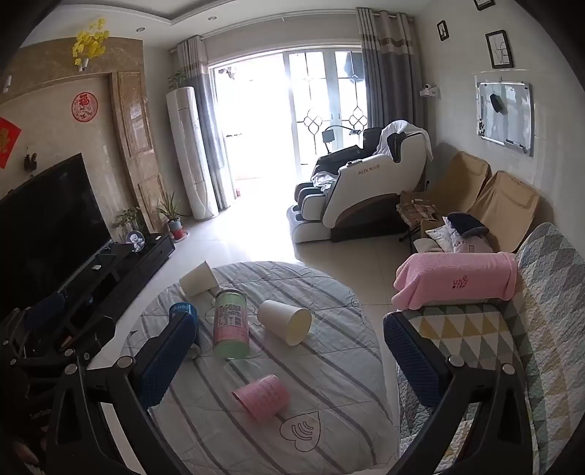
How far from the white paper cup at pixel x=289, y=322 is the pink cup at pixel x=265, y=396 in cm? Digits only.

13.5

narrower than 13 cm, the white paper cup at pixel x=289, y=322?

yes

What's the range from the camera to the pink cup at pixel x=265, y=396 in cm? Digits only.

26.9

What's the physical length of the white paper cup at pixel x=289, y=322 in cm? Digits only.

10.2

distance camera the white paper cup at pixel x=289, y=322
In cm, please. Digits only.

37.0

